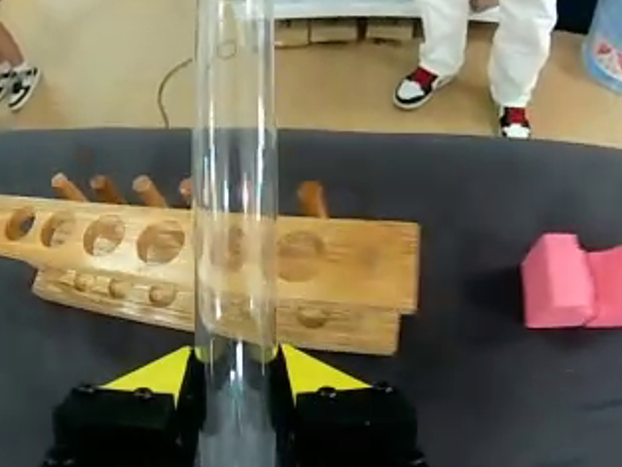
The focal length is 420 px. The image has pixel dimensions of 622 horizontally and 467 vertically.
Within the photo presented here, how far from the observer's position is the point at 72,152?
31.9cm

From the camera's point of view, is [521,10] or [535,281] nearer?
[535,281]

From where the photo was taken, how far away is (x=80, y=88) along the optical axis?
1.612 m

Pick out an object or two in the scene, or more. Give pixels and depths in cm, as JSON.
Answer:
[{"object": "pink block", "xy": [583, 283], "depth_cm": 19.3}, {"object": "tube", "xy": [233, 134], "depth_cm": 9.9}, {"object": "rack", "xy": [78, 241], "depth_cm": 17.5}]

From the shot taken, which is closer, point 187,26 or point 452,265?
point 452,265

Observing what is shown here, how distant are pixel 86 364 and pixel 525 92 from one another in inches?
47.86

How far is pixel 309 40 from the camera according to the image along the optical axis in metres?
1.471

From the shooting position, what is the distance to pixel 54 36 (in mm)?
1889

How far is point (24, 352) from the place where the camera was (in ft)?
0.775

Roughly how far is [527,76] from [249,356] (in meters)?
1.162

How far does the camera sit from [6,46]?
1.492 metres

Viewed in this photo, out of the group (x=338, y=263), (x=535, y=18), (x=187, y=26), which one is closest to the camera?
(x=338, y=263)

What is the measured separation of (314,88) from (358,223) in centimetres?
131.6

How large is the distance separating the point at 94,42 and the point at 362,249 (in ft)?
7.175

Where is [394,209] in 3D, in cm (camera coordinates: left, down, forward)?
(-5.3, -1.4, 26.3)

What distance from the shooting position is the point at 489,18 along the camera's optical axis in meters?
1.253

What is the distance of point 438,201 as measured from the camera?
10.31 inches

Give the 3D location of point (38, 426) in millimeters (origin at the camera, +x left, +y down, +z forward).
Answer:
(171, 132, 212)
